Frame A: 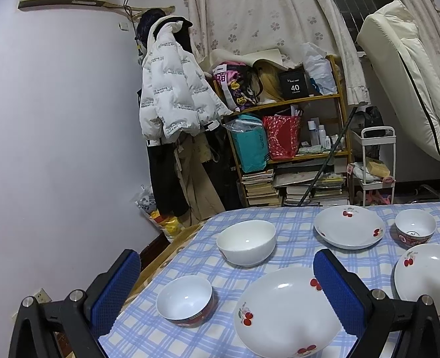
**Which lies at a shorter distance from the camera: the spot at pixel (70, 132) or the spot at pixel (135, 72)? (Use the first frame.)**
spot at pixel (70, 132)

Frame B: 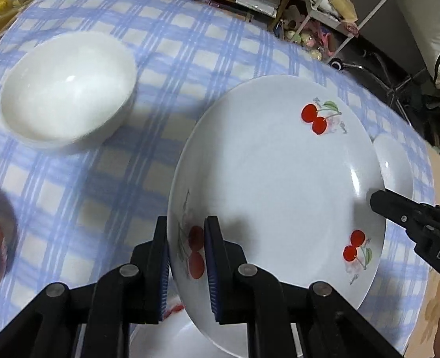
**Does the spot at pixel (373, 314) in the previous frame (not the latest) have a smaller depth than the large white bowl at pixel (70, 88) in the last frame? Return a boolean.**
True

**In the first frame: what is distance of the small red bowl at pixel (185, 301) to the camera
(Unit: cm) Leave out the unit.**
36.0

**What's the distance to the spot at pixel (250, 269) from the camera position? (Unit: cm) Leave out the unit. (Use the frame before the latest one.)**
41.1

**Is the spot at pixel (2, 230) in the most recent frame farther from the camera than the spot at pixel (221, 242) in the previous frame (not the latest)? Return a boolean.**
False

